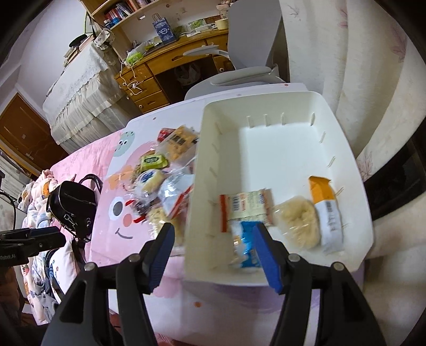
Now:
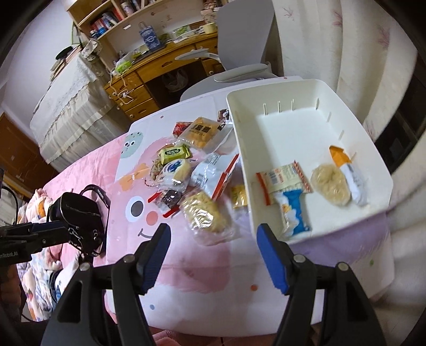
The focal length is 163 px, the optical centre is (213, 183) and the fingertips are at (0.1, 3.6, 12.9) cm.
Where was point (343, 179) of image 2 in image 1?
[313, 220]
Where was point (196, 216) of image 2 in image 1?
[156, 229]
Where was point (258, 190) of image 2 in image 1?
[218, 213]
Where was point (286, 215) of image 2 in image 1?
[236, 248]
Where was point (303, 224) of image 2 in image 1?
[251, 261]
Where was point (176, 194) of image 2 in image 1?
[145, 204]
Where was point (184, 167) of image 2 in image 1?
[155, 178]
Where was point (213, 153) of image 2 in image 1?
[182, 169]
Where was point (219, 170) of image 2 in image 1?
[179, 190]
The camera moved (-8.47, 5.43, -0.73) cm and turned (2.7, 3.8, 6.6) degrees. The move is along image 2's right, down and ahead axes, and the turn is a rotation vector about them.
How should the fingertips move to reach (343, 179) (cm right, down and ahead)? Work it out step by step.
Same point in image 1: (313, 220)
Lens distortion: too large to triangulate
Depth by eye ≈ 20.9 cm
Right of the camera ≈ 21.7 cm
Down from the camera ≈ -0.6 cm
Offset = (right, down, depth) − fingertips = (21.7, -0.6, 20.9) − (0.1, 3.6, 12.9) = (21.6, -4.2, 8.0) cm
Between the fingers? no
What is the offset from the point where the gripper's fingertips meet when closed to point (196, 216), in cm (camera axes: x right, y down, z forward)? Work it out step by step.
Same point in image 1: (156, 229)
Lens distortion: too large to triangulate
Depth by eye ≈ 28.1 cm
Right of the camera = (x − centre x) × depth ÷ focal length = (196 − 213) × 28.1 ÷ 163 = -2.9 cm
Down from the camera = (y − centre y) × depth ÷ focal length = (216 − 183) × 28.1 ÷ 163 = 5.7 cm
Offset = (right, down, depth) − fingertips = (-2.9, 5.7, 28.1) − (0.1, 3.6, 12.9) = (-3.0, 2.1, 15.2) cm
Between the fingers? no
